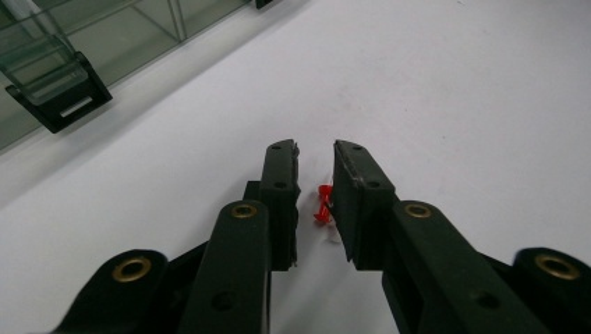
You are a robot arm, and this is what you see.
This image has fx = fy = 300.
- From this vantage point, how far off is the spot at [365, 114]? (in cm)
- 14.4 cm
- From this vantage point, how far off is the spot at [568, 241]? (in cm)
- 12.6 cm
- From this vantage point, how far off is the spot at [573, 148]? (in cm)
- 15.0 cm
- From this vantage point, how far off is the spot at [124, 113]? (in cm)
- 12.9 cm
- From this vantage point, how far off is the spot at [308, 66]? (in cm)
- 15.5 cm
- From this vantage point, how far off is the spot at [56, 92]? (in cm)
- 10.8 cm
